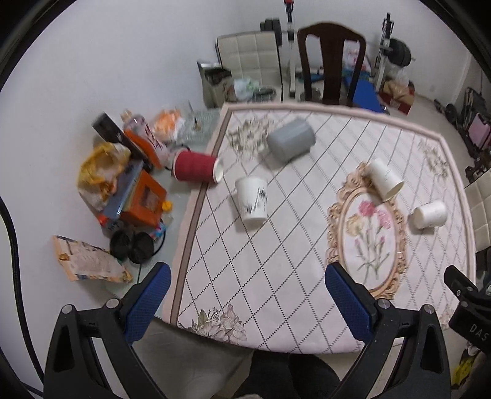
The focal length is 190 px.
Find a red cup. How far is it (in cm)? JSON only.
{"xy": [196, 166], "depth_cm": 43.9}
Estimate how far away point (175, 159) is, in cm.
44.1
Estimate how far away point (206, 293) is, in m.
0.380
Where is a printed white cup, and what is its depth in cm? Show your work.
Pixel: (252, 199)
Endpoints: (251, 176), (251, 221)
Size in the image = 221 − 176 = 45 px
True size ≈ 9.5 cm
Distance from the camera = focal length × true size / size in the image = 190 × 9.5 / 45 = 40.1 cm
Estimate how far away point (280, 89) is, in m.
1.096
